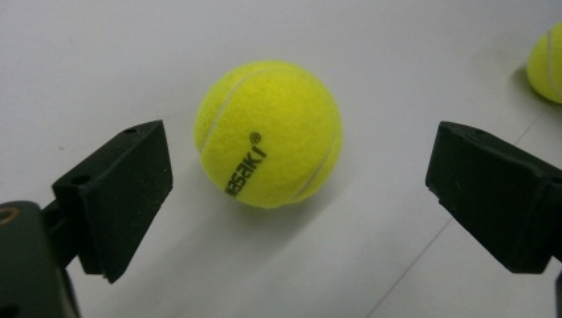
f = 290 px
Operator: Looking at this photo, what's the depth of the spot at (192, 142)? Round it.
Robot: 16 cm
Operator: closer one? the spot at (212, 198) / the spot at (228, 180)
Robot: the spot at (228, 180)
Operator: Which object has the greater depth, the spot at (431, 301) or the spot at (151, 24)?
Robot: the spot at (151, 24)
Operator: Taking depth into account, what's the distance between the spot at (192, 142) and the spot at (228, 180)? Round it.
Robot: 6 cm
